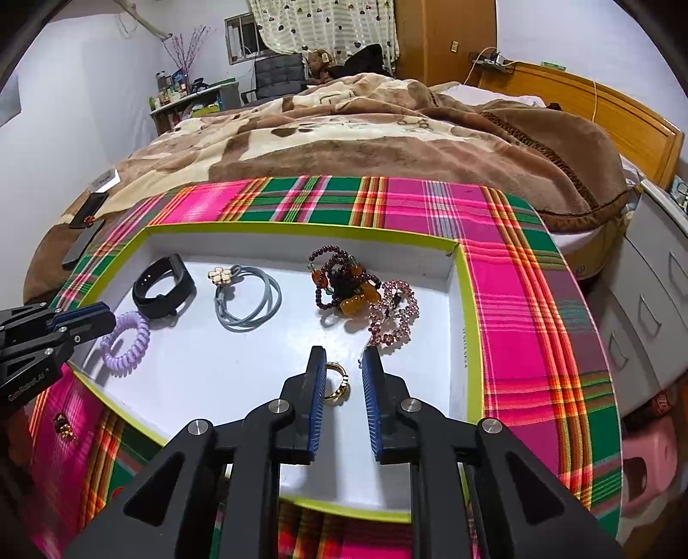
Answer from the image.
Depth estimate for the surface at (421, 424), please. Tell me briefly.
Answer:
Around 68 millimetres.
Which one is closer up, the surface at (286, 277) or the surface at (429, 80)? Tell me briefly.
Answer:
The surface at (286, 277).
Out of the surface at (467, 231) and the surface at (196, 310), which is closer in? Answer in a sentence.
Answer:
That's the surface at (196, 310).
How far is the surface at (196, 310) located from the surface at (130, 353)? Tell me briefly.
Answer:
Estimated: 63 millimetres.
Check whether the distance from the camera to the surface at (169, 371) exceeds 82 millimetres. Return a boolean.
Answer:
True
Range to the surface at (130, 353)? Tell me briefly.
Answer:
140 millimetres from the camera.
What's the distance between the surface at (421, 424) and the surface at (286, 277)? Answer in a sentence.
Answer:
It comes to 141 millimetres.
